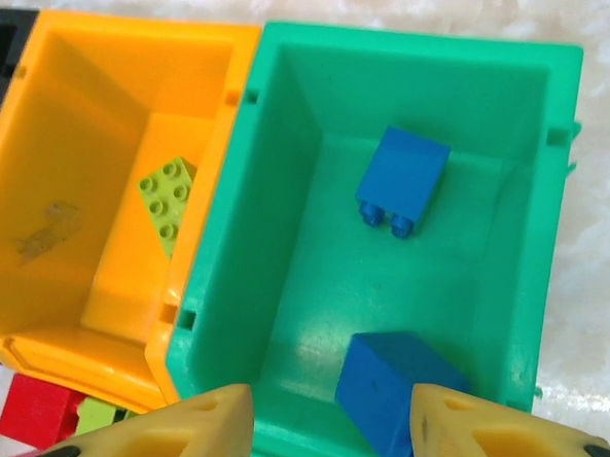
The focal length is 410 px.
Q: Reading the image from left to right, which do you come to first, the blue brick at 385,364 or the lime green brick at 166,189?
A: the lime green brick
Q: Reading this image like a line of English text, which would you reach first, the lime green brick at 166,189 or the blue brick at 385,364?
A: the lime green brick
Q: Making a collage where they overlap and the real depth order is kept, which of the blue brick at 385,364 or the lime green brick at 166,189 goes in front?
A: the blue brick
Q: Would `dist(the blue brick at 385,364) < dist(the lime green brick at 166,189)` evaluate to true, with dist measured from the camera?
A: yes
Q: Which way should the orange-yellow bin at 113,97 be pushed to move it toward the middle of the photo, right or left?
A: right
